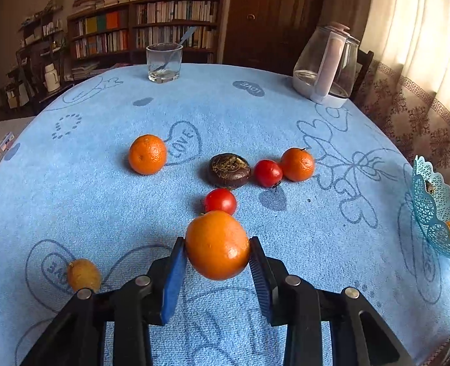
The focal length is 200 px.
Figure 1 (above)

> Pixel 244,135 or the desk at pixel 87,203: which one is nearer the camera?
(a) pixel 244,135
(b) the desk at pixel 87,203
b
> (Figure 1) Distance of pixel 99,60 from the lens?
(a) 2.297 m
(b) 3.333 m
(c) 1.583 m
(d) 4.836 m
c
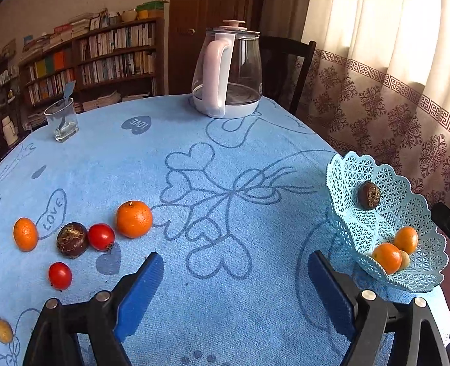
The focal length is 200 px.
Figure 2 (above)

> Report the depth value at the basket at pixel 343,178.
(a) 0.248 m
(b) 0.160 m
a
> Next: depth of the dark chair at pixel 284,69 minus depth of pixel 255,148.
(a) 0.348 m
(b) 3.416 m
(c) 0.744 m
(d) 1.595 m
c
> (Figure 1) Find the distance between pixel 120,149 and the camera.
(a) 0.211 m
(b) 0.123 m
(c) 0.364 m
a
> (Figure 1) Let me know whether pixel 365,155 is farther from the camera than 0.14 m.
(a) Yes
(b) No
a
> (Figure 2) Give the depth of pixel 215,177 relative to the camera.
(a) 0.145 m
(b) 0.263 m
b
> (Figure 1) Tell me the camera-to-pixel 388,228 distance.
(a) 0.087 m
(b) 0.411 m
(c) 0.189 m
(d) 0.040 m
c
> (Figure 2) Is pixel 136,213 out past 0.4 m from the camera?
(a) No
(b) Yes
a
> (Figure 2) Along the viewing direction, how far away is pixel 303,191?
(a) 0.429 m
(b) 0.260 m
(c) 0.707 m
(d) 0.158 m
b
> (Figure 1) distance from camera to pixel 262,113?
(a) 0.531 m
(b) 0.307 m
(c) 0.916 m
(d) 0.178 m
b
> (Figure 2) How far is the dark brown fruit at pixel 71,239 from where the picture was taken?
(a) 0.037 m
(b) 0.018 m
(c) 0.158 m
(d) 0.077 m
c
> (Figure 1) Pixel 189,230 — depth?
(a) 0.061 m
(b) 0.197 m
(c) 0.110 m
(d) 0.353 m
c
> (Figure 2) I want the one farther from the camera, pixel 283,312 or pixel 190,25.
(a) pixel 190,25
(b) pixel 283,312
a
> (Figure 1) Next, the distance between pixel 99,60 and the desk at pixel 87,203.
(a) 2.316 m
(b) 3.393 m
a
